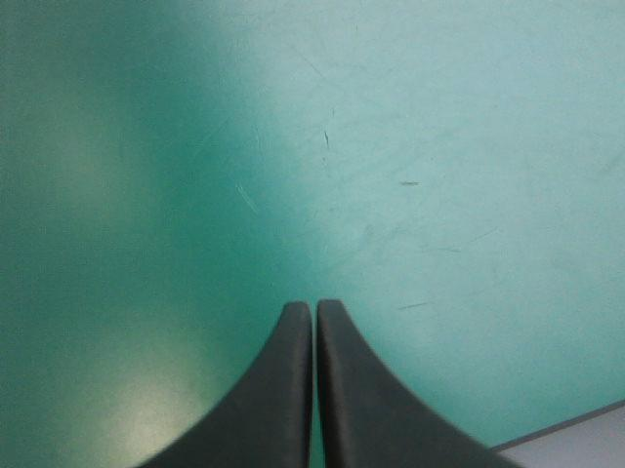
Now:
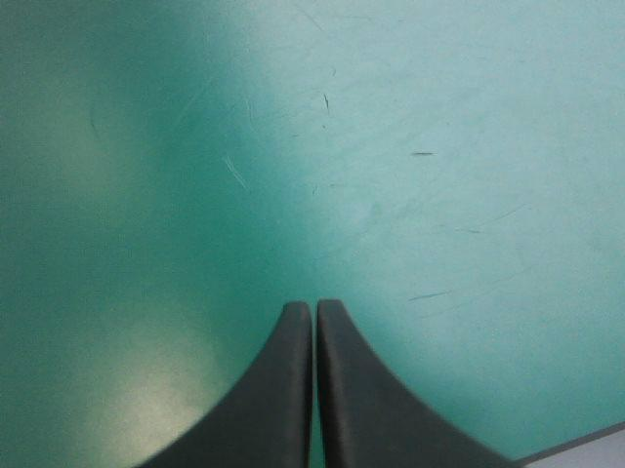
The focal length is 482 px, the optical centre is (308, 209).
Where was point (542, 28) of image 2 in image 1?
[511, 78]
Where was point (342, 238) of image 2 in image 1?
[339, 255]
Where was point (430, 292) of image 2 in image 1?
[415, 302]
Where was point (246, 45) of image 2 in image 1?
[257, 88]
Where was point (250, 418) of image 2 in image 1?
on the gripper
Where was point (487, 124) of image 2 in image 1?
[464, 158]
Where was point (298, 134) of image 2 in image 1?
[302, 165]
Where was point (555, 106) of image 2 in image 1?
[522, 144]
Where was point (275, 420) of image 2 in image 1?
on the gripper
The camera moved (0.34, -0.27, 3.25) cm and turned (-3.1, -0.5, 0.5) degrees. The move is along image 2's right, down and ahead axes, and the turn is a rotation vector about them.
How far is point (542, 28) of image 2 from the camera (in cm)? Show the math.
In image 1: (511, 78)
Lens distortion: small
With the camera's turn undone = (511, 78) rotated by (3.1, 0.5, -0.5) degrees = (518, 47)
Parallax in x = 518 - 542 = -24 px
Pixels from centre = 518 - 308 = 210 px
Depth = (focal length * move right - pixels from centre * move ahead) / parallax = (482 * 0.34 - 210 * 3.25) / (-24) = (163.88 - 682.5) / (-24) = -518.62 / (-24) = 21.6 cm
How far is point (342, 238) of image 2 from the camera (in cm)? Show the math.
In image 1: (339, 255)
Lens distortion: small
With the camera's turn undone = (339, 255) rotated by (3.1, 0.5, -0.5) degrees = (343, 229)
Parallax in y = 229 - 238 = -9 px, too small to triangulate
Depth by eye ≈ 21.1 cm
